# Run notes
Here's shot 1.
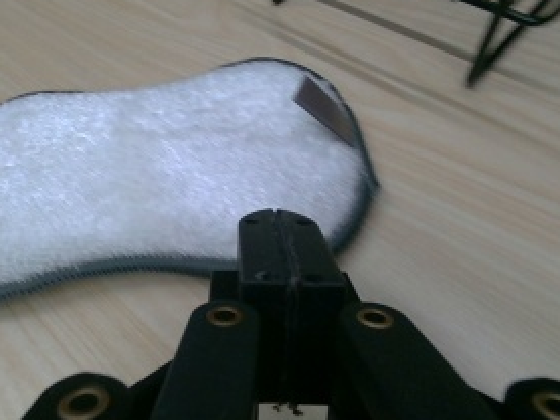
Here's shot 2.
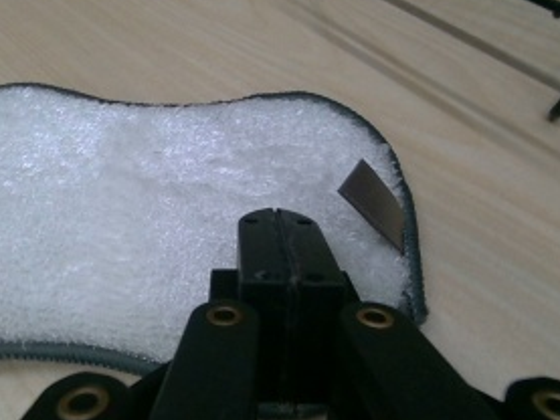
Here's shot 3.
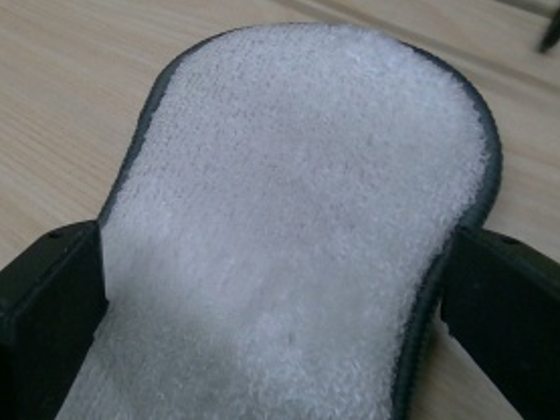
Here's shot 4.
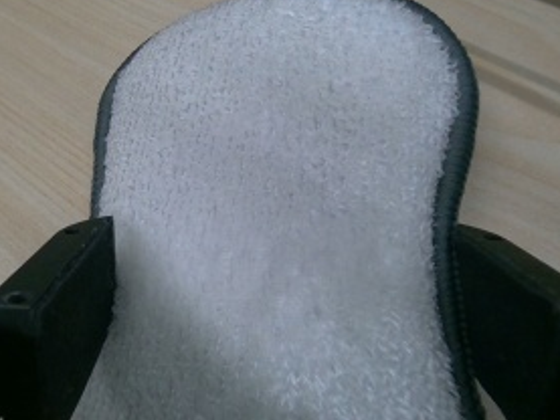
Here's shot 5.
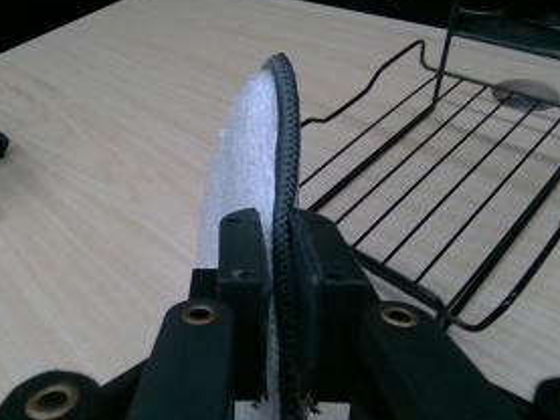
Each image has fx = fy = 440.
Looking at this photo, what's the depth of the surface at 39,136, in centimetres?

38.8 cm or so.

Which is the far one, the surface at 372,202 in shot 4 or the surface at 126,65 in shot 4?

It would be the surface at 126,65 in shot 4.

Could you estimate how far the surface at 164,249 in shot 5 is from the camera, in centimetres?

The camera is 28.3 cm from the surface at 164,249 in shot 5.

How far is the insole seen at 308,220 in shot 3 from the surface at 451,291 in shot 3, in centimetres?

They're about 3.3 cm apart.

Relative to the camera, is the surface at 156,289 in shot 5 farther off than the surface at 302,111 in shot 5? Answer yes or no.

no

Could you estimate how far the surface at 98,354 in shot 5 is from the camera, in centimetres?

Roughly 23.2 cm.

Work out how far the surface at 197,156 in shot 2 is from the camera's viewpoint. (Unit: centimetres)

14.4 cm from the camera.

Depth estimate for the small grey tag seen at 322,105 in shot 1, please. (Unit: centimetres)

Its depth is about 17.5 cm.

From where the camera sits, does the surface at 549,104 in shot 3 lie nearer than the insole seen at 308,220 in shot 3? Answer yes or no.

no

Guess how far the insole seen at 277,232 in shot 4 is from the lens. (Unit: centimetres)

Looks like 9.4 cm.

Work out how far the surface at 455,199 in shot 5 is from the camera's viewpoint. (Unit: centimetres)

30.0 cm.

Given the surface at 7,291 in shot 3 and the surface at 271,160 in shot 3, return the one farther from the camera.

The farther one is the surface at 271,160 in shot 3.

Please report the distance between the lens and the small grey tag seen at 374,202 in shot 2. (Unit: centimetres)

Looks like 12.3 cm.

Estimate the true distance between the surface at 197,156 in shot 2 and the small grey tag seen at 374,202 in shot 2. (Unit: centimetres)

5.9 cm

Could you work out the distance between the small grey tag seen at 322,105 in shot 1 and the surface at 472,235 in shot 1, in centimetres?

About 7.1 cm.

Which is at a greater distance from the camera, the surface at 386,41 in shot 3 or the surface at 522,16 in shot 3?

The surface at 522,16 in shot 3 is the farther one.

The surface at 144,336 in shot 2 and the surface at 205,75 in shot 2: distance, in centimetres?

Straight line: 10.9 cm.

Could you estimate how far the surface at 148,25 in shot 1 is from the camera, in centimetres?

It's 22.5 cm away.

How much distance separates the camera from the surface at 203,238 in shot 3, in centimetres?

The depth is 9.9 cm.

